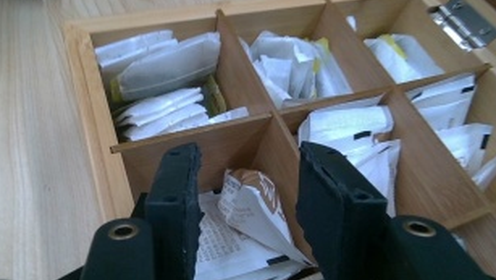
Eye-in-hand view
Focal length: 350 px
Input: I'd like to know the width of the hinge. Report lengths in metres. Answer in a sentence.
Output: I'd put it at 0.021 meters.
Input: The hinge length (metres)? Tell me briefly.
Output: Maybe 0.036 meters.
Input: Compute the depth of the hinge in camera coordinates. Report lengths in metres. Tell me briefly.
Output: Approximately 0.218 meters.
